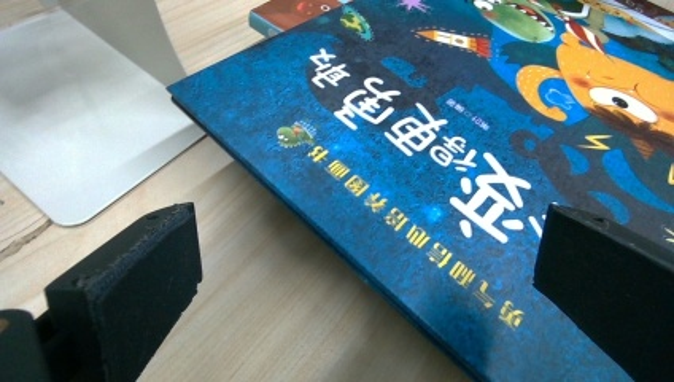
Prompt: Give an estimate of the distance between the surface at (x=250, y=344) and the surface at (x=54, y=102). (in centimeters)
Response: Approximately 16.0 centimeters.

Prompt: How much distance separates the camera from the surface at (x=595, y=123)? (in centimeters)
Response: Approximately 16.4 centimeters.

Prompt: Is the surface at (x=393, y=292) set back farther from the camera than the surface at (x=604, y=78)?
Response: No.

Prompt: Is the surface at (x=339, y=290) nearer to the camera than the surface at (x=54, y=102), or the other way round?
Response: The surface at (x=339, y=290).

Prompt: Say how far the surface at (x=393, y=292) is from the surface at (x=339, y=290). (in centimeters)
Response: Approximately 6.3 centimeters.

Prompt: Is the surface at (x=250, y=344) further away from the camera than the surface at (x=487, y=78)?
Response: No.

